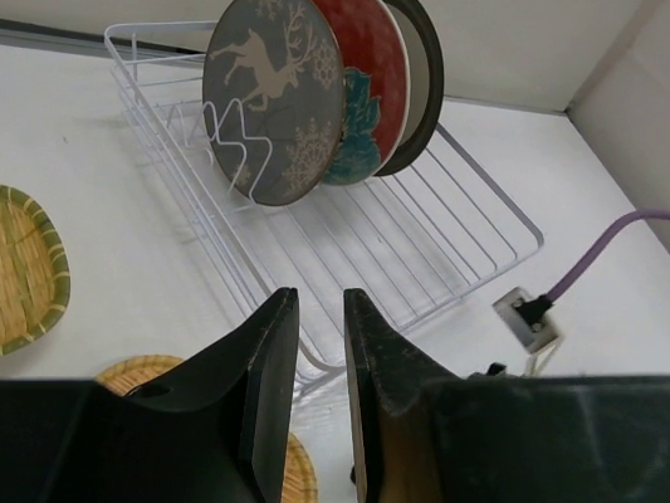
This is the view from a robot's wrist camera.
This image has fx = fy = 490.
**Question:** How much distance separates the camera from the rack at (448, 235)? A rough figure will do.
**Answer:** 63cm

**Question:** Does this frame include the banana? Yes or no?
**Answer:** no

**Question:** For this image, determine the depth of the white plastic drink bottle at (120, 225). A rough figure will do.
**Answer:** white plastic drink bottle not visible

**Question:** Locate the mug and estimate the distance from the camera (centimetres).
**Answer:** mug not visible

